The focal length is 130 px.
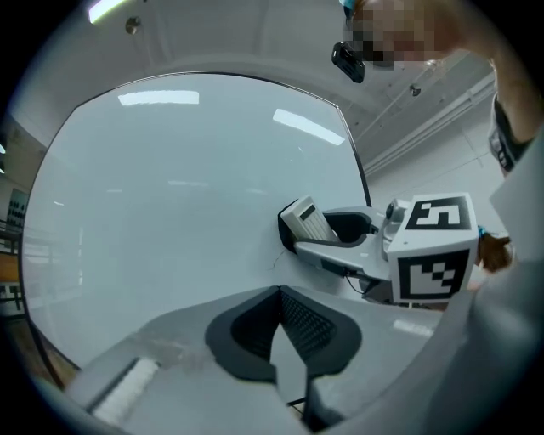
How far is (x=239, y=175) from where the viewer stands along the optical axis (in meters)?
0.197

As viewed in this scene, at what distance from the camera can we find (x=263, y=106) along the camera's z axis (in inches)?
9.79

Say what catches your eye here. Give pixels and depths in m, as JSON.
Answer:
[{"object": "faint thin stroke", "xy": [274, 262], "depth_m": 0.182}]

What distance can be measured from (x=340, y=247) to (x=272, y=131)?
25.2 cm

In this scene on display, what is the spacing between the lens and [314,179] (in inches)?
9.31

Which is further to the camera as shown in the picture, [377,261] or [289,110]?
[289,110]

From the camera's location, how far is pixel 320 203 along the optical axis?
9.02 inches

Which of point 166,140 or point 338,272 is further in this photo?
point 166,140

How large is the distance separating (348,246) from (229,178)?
0.188 metres

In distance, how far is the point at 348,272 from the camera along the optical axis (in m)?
0.116

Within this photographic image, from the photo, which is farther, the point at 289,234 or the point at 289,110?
the point at 289,110

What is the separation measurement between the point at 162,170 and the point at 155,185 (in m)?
0.028

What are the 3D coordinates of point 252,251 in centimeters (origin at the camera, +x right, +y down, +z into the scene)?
(-3.0, 4.6, 17.7)

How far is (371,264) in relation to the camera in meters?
0.096

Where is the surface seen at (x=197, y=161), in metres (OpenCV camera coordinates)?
(-0.124, -0.094, 0.182)

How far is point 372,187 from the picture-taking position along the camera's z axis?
5.621 ft

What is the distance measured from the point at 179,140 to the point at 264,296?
27.1 centimetres

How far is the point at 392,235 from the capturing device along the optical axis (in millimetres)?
93
